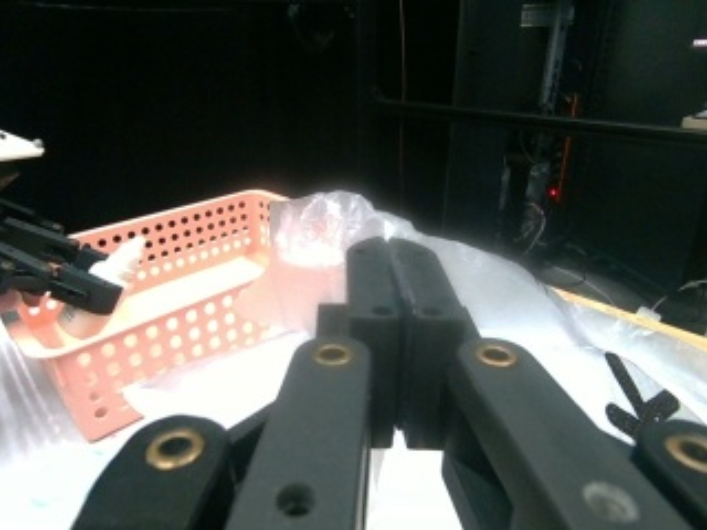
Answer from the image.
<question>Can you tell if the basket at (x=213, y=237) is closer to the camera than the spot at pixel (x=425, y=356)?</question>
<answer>no</answer>
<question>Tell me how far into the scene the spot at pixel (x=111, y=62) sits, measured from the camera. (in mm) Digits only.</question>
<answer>1068</answer>
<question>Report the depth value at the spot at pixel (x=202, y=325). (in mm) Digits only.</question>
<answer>358</answer>
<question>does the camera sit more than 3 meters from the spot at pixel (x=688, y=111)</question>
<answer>no</answer>
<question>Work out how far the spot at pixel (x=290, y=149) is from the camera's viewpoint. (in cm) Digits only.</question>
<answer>157.3</answer>
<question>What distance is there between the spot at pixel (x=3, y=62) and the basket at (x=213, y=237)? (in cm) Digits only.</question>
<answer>73.8</answer>
